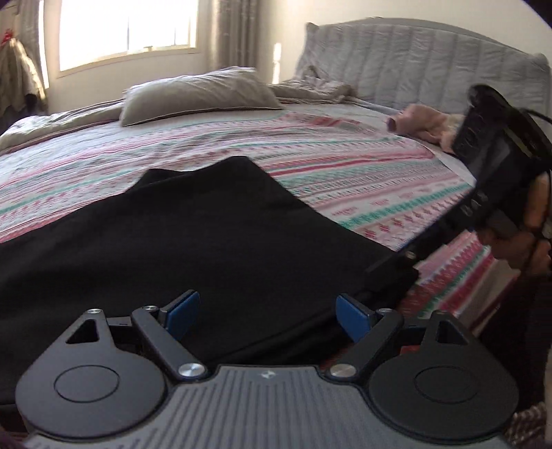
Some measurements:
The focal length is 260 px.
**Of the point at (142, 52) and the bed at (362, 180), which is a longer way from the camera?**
point at (142, 52)

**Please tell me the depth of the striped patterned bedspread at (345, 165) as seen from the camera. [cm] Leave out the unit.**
44.5

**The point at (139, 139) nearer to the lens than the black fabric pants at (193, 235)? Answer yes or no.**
No.

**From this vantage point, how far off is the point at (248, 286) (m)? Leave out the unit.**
0.188

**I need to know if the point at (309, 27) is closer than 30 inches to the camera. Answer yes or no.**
No.

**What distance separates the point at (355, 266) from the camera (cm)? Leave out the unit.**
21.0

